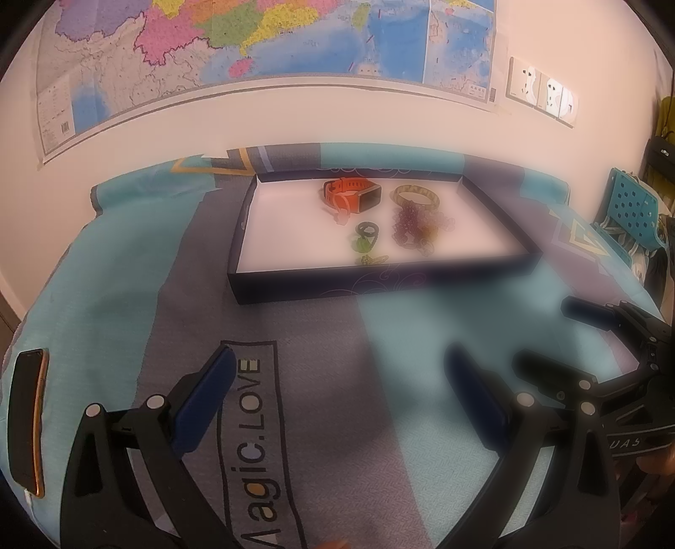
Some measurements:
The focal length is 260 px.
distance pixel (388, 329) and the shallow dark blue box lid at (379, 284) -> 3.6 cm
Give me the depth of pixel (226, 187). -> 32.9 cm
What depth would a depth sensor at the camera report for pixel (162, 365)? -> 14.2 cm
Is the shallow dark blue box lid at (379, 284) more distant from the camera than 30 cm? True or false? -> False
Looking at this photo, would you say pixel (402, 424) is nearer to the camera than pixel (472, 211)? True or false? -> True
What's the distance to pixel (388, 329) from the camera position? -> 18.0 cm
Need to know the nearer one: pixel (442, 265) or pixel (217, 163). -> Pixel (442, 265)
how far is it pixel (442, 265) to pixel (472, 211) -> 17.9 cm
